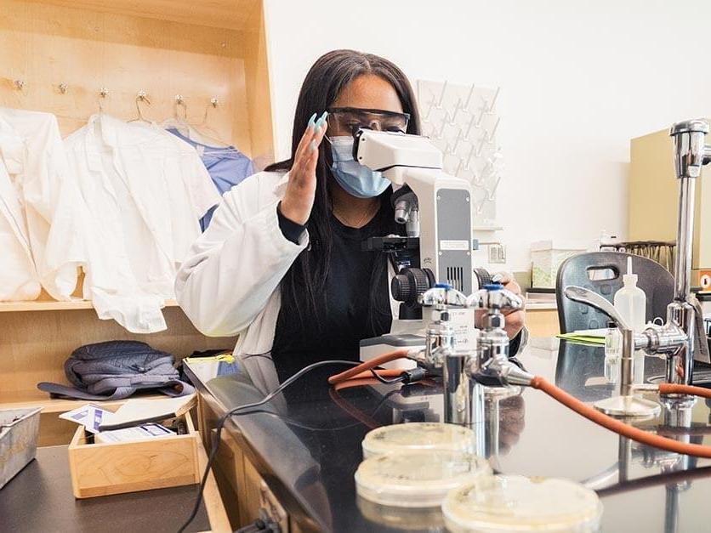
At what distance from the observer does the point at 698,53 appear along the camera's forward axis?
3033 mm

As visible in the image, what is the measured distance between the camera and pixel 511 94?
262 centimetres

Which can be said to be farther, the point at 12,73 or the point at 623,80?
the point at 623,80

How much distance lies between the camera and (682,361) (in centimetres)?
59

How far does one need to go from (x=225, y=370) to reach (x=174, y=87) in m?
1.44

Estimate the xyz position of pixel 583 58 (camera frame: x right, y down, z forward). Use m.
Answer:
(1.27, -1.17, 2.78)

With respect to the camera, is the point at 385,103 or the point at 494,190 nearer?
the point at 385,103

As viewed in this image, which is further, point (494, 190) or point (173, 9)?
point (494, 190)

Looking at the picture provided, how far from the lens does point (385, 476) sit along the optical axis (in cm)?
32

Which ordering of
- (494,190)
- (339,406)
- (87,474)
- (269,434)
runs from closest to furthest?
1. (269,434)
2. (339,406)
3. (87,474)
4. (494,190)

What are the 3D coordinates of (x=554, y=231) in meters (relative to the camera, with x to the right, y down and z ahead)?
(1.08, -0.19, 2.69)

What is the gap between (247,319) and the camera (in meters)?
1.04

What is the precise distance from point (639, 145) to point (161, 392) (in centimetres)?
268

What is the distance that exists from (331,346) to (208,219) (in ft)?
3.12

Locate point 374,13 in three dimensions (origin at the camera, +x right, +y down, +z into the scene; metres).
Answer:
(0.09, -1.19, 2.34)

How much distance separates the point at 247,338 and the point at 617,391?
736 millimetres

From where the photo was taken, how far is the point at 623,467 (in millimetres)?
361

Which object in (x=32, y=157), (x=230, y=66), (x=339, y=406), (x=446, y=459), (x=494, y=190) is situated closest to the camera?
(x=446, y=459)

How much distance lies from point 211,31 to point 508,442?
1955 mm

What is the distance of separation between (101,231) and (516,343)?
1351mm

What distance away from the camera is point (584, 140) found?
9.06ft

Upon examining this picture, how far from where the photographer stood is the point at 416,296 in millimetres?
687

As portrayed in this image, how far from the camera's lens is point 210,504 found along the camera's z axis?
59cm
